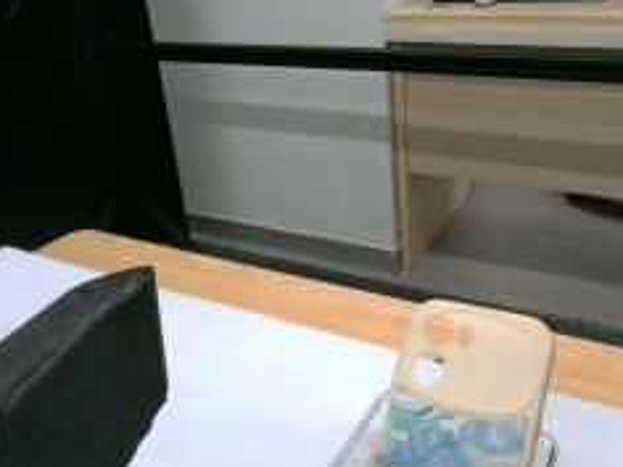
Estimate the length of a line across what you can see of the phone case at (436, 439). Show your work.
True size ≈ 7.7 cm
Endpoints: (381, 427), (528, 460)
Apparent size = sqrt((528 - 381)^2 + (460 - 427)^2) = 151 px
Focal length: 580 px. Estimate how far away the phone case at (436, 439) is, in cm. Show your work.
Depth = focal length * true size / apparent size = 580 * 7.7 / 151 = 29.6 cm
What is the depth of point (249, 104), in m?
1.705
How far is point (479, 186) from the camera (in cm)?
230.6
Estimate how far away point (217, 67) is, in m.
1.698
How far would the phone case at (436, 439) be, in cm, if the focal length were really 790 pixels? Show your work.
Depth = focal length * true size / apparent size = 790 * 7.7 / 151 = 40.3 cm
